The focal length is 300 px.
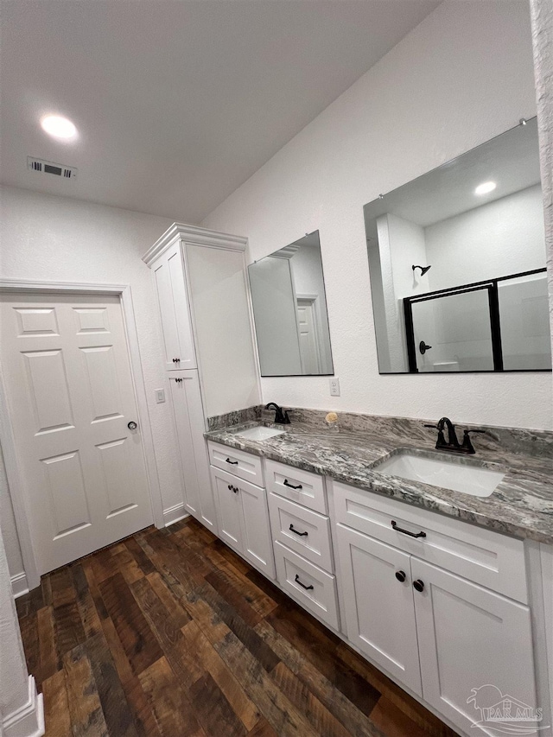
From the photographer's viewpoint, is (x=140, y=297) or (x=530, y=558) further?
(x=140, y=297)

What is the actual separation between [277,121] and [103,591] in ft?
10.3

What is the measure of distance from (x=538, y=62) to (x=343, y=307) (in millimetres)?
1405

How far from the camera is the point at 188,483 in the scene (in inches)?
100

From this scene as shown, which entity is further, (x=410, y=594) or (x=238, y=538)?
(x=238, y=538)

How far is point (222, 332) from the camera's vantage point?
2281 mm

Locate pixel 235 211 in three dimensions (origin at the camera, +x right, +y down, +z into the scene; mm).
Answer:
(-343, -1313, 2471)

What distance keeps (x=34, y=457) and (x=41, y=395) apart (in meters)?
0.44

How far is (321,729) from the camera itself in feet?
3.60

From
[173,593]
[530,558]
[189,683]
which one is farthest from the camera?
[173,593]

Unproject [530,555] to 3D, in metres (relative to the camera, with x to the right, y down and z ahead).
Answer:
(0.68, 0.50, 0.79)

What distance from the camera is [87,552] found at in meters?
2.31

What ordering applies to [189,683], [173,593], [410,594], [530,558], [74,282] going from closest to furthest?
[530,558] < [410,594] < [189,683] < [173,593] < [74,282]

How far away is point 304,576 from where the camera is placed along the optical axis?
1521mm

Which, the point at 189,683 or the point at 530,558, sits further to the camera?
the point at 189,683

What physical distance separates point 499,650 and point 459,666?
0.18 meters

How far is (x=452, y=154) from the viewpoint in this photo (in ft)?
4.21

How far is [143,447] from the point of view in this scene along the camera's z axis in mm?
2566

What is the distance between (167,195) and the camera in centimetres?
237

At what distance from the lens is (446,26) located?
1236 mm

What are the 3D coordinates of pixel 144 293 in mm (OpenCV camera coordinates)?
(-1144, -653, 2568)

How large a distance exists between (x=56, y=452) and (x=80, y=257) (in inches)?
58.2

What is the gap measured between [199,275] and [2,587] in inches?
74.7
